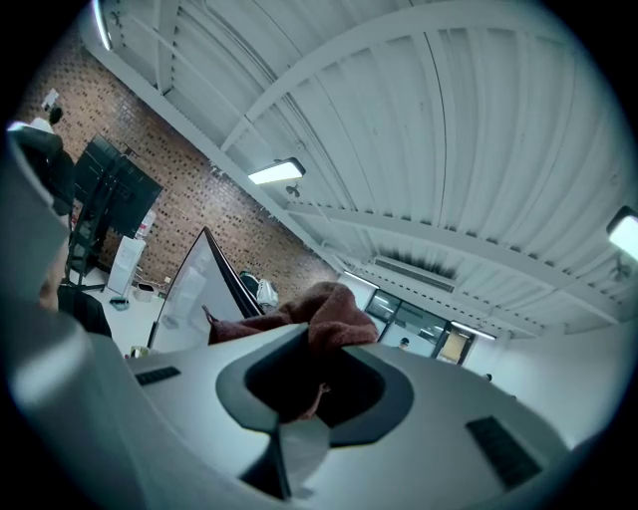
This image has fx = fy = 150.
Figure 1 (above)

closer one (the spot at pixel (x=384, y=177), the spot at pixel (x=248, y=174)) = the spot at pixel (x=384, y=177)
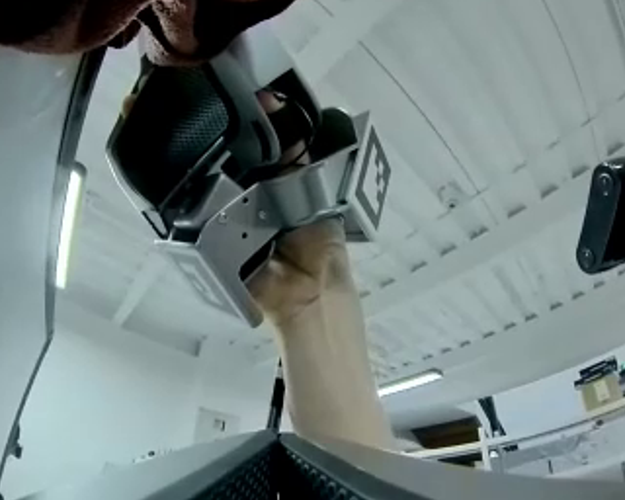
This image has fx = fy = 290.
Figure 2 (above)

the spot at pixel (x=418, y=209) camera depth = 1.69 metres
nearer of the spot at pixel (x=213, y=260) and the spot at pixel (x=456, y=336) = the spot at pixel (x=213, y=260)
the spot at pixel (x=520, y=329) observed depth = 2.63 metres
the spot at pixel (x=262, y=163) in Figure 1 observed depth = 2.17 metres
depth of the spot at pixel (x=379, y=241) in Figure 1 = 2.51 metres
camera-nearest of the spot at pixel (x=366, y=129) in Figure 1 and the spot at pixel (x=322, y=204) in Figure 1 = the spot at pixel (x=366, y=129) in Figure 1
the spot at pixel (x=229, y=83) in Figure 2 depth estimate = 0.14 metres
